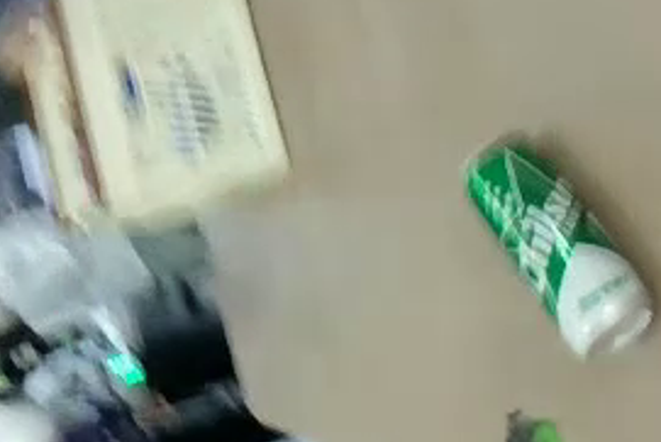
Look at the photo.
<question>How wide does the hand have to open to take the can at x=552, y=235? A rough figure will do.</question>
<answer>~5 cm</answer>
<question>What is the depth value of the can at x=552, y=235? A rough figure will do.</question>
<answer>~46 cm</answer>
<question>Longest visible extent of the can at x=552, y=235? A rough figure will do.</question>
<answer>~14 cm</answer>
